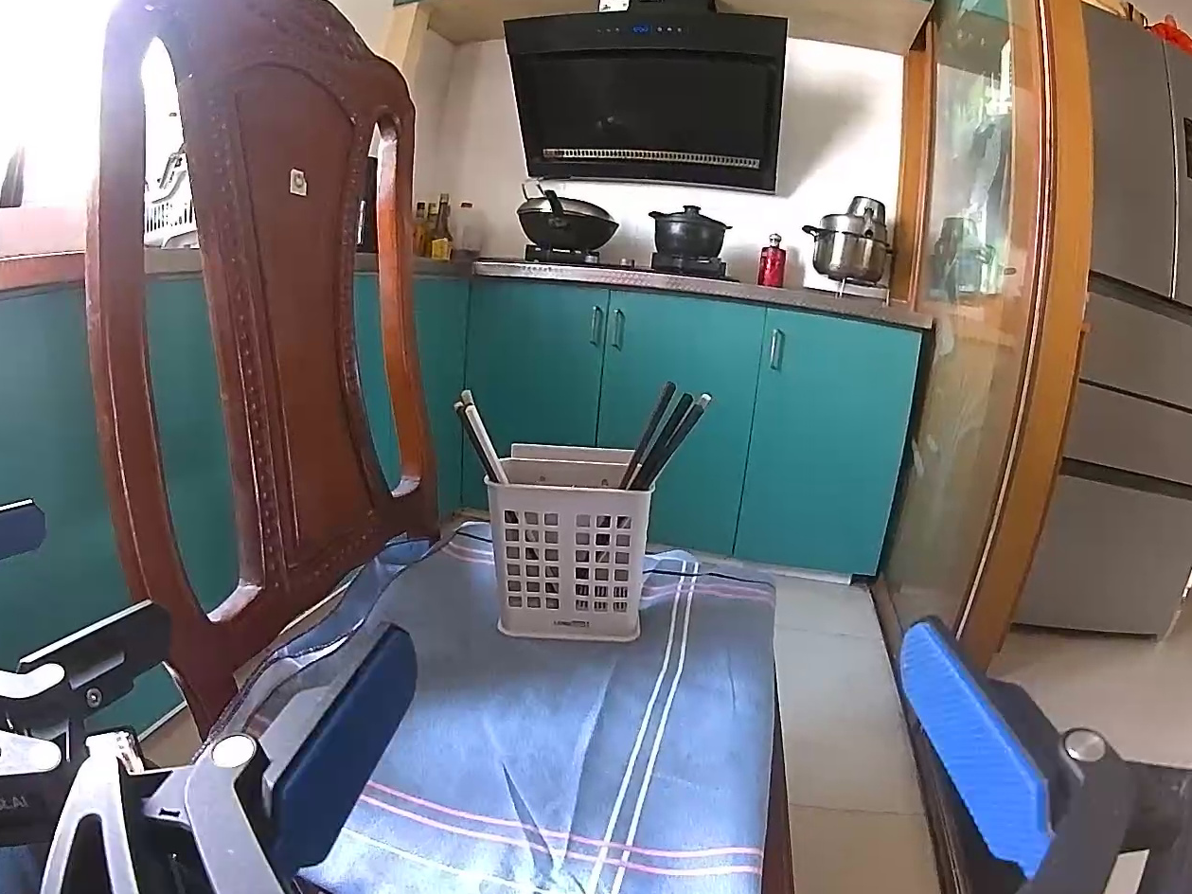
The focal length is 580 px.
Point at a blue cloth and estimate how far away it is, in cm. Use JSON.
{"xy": [563, 804], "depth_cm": 32.5}
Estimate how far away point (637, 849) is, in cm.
29.2
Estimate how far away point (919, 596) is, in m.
1.215
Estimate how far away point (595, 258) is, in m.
1.639
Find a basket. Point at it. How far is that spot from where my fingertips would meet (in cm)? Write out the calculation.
Where the fingertips would meet: pixel (667, 620), depth ≈ 12.9 cm
Basket: pixel (568, 534), depth ≈ 49.3 cm
Forward = object depth − fingertip depth = 49.3 − 12.9 = 36.4 cm
Right of the fingertips ≈ -8.1 cm
Down from the fingertips ≈ 2.8 cm
Distance = √(forward² + right² + down²) = √(36.4² + (-8.1)² + 2.8²) = 37.4 cm
